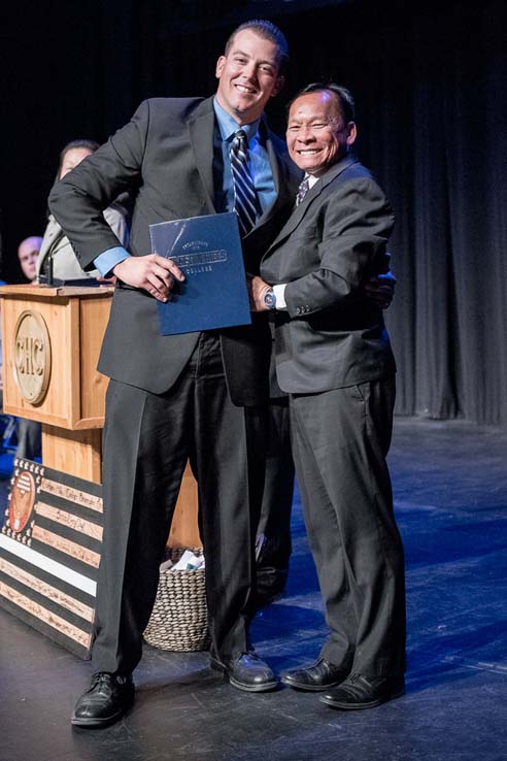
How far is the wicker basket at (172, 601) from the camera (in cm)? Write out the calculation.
Endpoints: (186, 549), (186, 653)
Physical size: about 29.7 cm
Size in the image = 653 - 549 = 104 px
Focal length: about 1090 px
Depth = focal length * physical size / size in the image = 1090 * 29.7 / 104 = 311.3 cm
